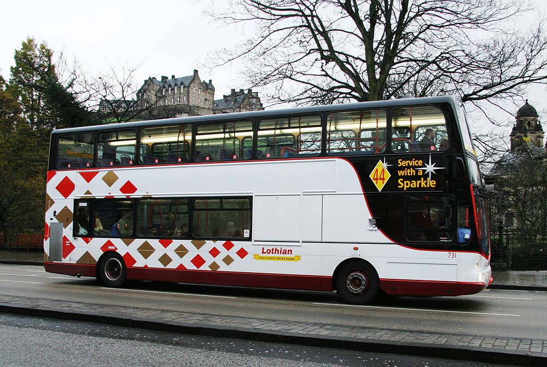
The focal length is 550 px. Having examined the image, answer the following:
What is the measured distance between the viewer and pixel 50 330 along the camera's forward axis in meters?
8.20

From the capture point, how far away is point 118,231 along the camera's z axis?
14.7 m

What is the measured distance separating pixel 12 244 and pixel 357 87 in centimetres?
2005

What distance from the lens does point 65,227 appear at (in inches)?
607

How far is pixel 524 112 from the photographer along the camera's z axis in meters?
23.5

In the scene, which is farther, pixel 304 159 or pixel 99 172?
pixel 99 172

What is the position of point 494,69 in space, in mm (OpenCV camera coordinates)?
(8645, -4435, 21562)

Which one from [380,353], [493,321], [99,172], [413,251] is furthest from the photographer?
[99,172]

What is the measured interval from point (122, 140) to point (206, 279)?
443cm

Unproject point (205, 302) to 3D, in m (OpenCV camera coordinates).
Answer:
(-1.43, 2.50, 11.61)

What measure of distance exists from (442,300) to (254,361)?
751 cm

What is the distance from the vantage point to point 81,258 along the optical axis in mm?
15094

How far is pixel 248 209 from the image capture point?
42.5 ft

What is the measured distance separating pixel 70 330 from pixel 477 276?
24.4ft

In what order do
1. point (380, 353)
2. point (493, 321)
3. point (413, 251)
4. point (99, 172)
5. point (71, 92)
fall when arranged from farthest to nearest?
1. point (71, 92)
2. point (99, 172)
3. point (413, 251)
4. point (493, 321)
5. point (380, 353)

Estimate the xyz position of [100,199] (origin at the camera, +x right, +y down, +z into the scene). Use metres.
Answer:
(-4.66, 0.44, 14.90)

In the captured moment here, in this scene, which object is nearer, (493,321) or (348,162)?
(493,321)

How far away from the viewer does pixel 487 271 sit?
1130 centimetres

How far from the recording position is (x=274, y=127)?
12.8m

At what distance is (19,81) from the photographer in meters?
29.1

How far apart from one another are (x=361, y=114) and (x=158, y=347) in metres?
6.90

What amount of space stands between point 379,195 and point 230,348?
5713 millimetres
